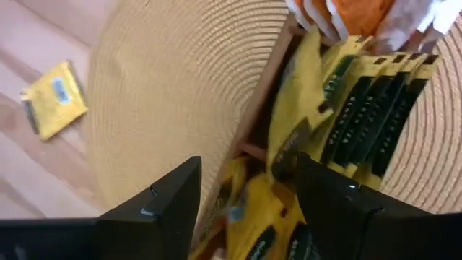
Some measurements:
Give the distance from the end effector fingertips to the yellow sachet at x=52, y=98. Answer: ~245 millimetres
